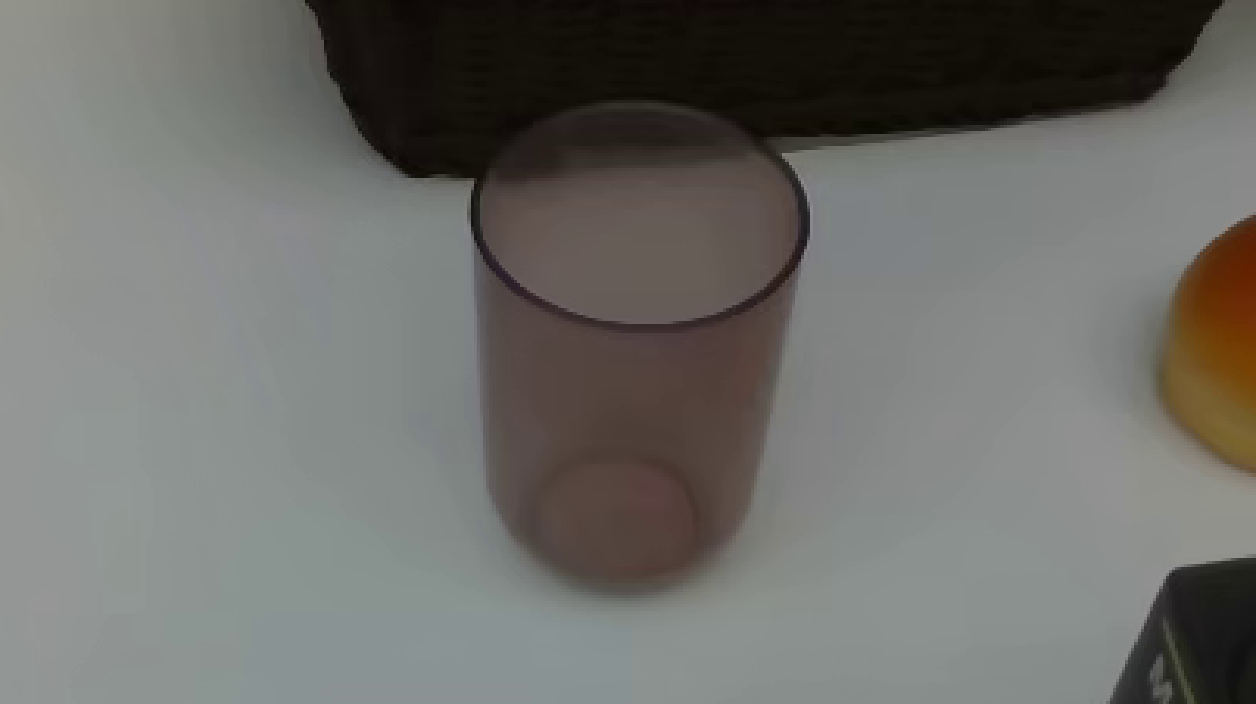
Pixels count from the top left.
- the cup width (real): 2.4 in.
- physical length of the cup: 4.2 in.
- the cup vs the dark brown basket farther: The dark brown basket.
